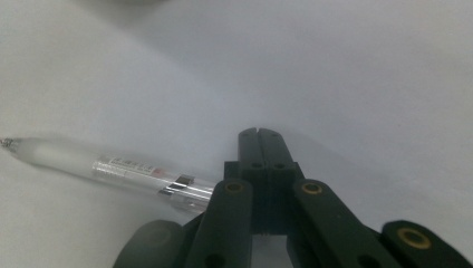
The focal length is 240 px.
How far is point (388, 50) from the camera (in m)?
0.13
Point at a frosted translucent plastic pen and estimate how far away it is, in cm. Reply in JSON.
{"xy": [59, 155], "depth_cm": 11.7}
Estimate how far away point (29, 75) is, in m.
0.13
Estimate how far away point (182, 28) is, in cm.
13.9
